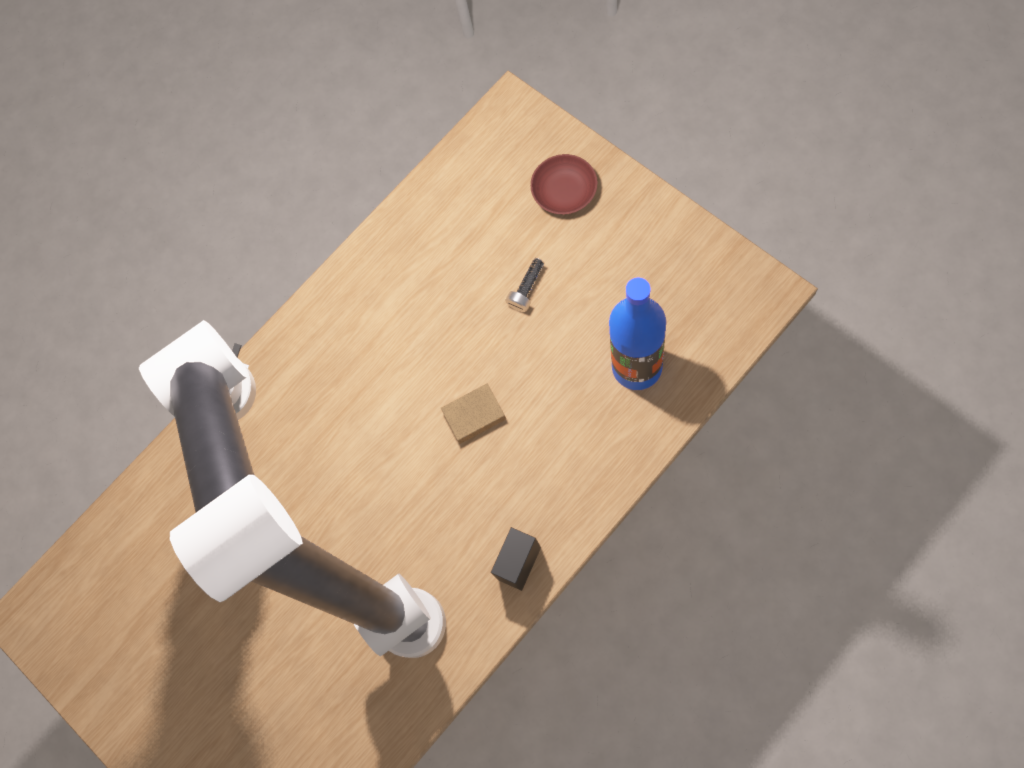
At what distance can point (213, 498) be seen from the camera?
0.86 meters

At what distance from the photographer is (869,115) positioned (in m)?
2.52

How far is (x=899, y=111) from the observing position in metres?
2.52

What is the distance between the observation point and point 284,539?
0.83 m

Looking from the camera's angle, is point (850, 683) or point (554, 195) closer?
point (554, 195)

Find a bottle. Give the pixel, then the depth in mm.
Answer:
(637,337), 1346 mm

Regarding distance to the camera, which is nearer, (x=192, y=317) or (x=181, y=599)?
(x=181, y=599)

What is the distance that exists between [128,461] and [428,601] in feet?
4.28

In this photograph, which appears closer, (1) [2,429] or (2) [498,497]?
(2) [498,497]

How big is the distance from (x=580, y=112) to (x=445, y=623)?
61.88 inches

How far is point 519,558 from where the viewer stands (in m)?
1.39

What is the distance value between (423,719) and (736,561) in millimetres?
1016

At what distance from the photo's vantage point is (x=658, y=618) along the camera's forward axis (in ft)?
7.28

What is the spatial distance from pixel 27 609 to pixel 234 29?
71.82 inches

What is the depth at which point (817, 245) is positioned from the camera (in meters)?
2.44

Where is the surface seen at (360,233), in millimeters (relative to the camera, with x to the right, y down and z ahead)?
(-246, -244, 1669)

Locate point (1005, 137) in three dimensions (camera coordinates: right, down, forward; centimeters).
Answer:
(118.3, -59.1, 246.5)

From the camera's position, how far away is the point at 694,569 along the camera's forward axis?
224.3 cm
